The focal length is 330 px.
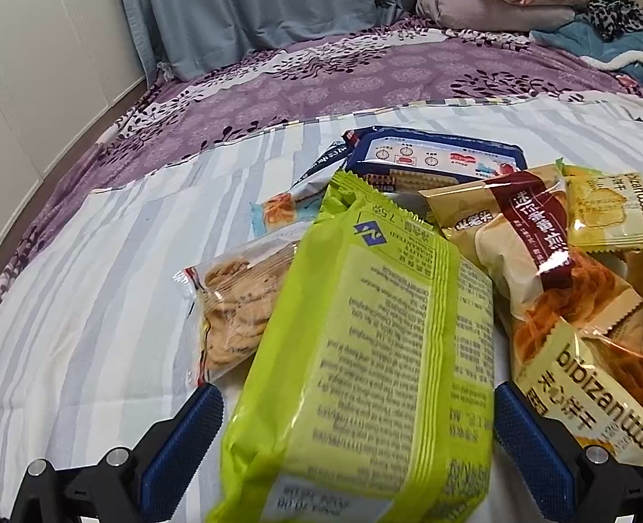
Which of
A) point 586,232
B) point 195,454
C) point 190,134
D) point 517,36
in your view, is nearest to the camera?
point 195,454

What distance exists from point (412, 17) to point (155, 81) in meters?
1.059

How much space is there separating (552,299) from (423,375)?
71mm

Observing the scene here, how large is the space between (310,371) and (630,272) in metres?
0.155

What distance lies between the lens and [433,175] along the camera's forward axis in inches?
6.56

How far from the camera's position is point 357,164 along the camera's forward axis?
0.179 metres

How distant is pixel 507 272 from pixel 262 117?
61.3cm

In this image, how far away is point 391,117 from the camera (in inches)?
18.92

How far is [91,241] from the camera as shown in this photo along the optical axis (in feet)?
1.189

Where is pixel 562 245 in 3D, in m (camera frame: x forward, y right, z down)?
(0.109, 0.096, -0.009)

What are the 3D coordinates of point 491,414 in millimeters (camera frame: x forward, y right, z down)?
(87, 53, 48)

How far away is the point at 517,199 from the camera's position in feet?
0.440

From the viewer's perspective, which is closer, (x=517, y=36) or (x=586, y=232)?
(x=586, y=232)

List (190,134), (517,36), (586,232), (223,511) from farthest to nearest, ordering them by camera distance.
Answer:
(517,36), (190,134), (586,232), (223,511)

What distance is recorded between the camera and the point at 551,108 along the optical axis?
435 mm

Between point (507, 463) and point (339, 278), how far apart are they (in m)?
0.099

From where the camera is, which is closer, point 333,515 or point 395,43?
point 333,515

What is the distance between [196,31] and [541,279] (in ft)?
4.666

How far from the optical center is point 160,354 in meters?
0.184

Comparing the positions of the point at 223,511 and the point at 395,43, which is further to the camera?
the point at 395,43

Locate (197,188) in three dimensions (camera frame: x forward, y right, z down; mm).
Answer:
(356, -141, -85)

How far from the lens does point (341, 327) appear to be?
8.2 centimetres

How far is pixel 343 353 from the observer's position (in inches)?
3.08
